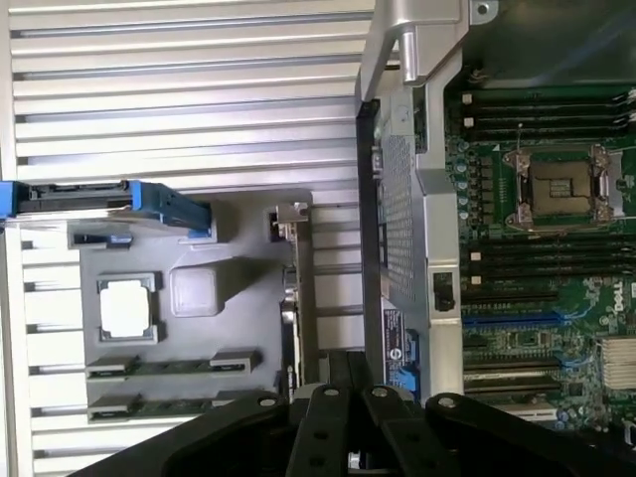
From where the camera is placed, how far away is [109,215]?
0.218 meters

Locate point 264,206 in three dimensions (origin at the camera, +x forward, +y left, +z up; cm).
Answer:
(36.4, 4.9, 3.4)

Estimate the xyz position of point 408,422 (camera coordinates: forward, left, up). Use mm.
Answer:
(89, -21, -41)

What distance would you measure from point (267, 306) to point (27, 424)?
25.9cm

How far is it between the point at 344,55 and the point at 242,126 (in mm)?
119

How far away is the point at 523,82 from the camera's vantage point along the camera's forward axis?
34.2 centimetres

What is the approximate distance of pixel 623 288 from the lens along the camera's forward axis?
0.349 meters

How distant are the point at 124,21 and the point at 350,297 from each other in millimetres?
344

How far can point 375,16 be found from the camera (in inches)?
9.07

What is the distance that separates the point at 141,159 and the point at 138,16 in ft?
0.457

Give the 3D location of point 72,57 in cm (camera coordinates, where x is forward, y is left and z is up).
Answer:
(37.3, 23.7, 18.0)

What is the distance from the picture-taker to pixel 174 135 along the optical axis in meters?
0.373

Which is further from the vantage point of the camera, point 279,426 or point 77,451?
point 77,451

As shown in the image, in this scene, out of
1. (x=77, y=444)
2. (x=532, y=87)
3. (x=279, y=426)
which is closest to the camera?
(x=279, y=426)

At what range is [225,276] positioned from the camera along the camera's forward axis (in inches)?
9.71

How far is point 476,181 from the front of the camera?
34.9cm

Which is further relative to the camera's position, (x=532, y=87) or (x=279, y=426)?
(x=532, y=87)

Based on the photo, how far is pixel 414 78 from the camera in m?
0.206

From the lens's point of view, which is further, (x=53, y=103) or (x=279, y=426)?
(x=53, y=103)

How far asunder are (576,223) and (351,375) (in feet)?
1.048

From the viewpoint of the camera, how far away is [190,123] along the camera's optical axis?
37.3 cm

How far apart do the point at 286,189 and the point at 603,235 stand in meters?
0.290

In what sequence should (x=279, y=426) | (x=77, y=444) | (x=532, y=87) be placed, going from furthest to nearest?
1. (x=77, y=444)
2. (x=532, y=87)
3. (x=279, y=426)
